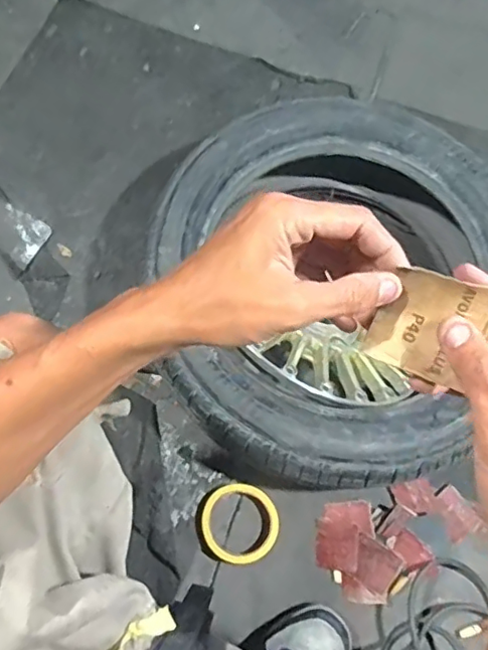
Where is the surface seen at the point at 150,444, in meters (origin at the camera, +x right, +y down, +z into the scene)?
(-0.127, 0.159, 0.763)

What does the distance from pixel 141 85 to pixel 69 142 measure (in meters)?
0.164

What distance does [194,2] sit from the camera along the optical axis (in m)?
1.030

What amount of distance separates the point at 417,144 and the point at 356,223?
1.780ft

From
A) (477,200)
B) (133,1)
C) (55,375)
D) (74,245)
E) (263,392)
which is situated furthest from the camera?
(133,1)

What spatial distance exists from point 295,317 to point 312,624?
1.741 feet

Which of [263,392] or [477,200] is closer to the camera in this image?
[263,392]

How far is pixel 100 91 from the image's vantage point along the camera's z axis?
0.950 m

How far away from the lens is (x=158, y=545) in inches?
28.18

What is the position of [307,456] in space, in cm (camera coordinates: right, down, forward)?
(6.9, 14.4, 63.6)

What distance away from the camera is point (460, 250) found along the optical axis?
2.791ft

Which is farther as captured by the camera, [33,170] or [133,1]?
[133,1]

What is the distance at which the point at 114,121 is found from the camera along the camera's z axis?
93.7cm

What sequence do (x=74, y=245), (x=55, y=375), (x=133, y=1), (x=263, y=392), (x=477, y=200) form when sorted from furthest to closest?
(x=133, y=1) → (x=74, y=245) → (x=477, y=200) → (x=263, y=392) → (x=55, y=375)

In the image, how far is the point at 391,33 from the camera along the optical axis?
103.8 cm

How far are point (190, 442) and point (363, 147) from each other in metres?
0.468

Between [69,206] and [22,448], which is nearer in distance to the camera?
[22,448]

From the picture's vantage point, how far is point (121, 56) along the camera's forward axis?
970mm

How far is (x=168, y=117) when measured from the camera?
941 mm

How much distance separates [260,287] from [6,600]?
0.831 ft

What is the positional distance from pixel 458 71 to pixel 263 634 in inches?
38.37

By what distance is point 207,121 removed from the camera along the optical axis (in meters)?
0.944

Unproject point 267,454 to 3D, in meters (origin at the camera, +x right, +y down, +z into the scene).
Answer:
(0.025, 0.144, 0.644)
